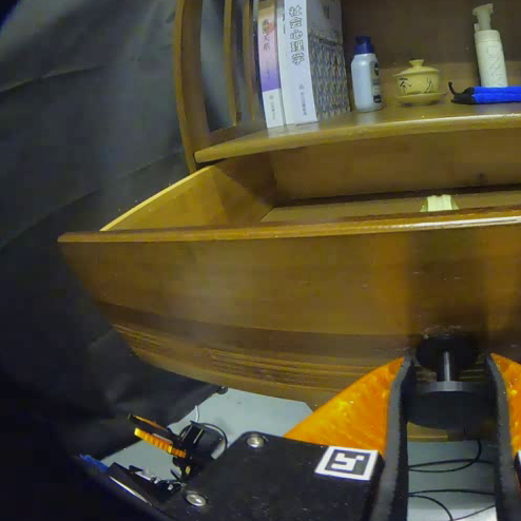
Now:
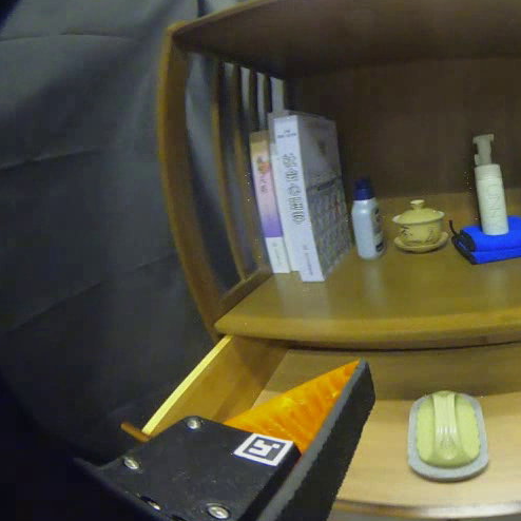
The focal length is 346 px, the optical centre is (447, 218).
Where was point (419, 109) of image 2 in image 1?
out of view
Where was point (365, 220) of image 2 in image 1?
[363, 71]
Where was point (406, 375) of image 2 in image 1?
[397, 213]
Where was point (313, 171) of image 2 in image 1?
[317, 25]
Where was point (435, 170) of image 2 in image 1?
[435, 44]
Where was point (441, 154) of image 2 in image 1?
[442, 30]
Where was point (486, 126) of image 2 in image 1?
[486, 1]
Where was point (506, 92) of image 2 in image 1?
out of view
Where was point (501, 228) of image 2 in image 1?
[500, 84]
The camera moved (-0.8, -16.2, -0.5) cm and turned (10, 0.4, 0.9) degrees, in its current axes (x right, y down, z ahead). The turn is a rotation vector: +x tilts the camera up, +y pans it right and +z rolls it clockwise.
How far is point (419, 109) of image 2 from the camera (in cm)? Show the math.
Same point in image 1: out of view, so can't triangulate
Depth ~ 58.8 cm
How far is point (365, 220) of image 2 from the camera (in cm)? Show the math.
Same point in image 1: (363, 71)
Lens distortion: too large to triangulate
Depth ~ 49.8 cm
